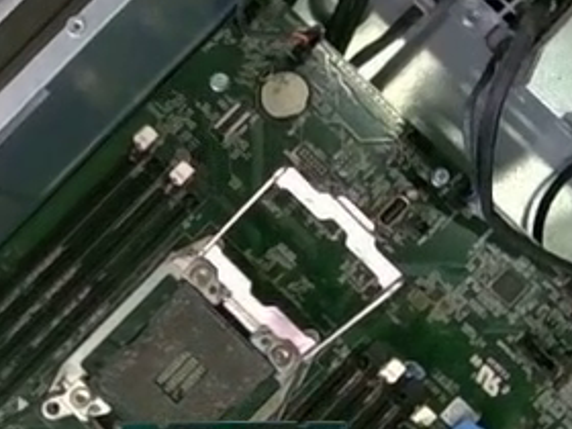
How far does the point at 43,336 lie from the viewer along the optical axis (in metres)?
0.33

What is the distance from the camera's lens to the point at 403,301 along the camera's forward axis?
13.61 inches

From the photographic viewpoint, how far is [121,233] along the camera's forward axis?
1.090ft

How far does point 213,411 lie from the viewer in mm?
331

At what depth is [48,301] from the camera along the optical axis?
0.33 meters

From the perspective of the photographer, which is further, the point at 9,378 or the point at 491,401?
the point at 491,401

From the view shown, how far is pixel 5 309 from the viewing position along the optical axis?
32.5 centimetres

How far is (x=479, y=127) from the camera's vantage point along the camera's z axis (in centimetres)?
30.2

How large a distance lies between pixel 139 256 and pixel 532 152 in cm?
17.8

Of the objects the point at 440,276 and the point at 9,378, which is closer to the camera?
the point at 9,378

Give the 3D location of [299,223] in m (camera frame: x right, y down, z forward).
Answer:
(0.005, 0.004, 0.343)

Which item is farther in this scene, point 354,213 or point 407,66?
point 407,66

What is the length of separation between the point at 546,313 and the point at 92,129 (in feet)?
0.66

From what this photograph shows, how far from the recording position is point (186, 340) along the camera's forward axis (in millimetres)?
332

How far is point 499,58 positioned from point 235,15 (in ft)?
0.36

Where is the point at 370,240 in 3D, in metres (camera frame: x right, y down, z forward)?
(0.030, 0.009, 0.299)

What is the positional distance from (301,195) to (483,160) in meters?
0.07

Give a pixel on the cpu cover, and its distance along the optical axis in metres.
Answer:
[321,246], 0.343 metres
